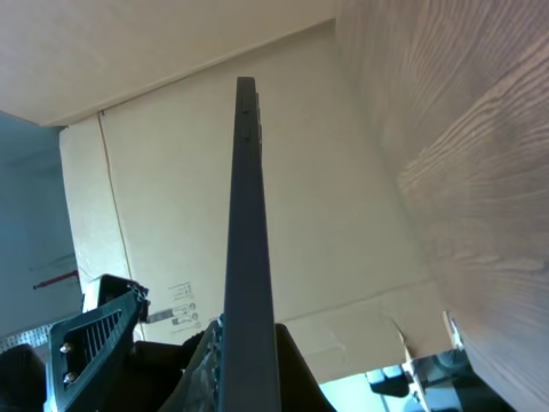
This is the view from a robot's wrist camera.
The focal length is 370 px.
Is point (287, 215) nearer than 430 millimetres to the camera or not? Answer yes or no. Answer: no
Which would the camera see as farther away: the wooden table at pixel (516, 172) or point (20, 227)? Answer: point (20, 227)
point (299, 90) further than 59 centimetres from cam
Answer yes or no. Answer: yes
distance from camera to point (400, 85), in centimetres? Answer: 55.9 centimetres
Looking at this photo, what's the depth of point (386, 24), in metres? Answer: 0.526 metres
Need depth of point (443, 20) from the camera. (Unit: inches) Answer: 14.5 inches
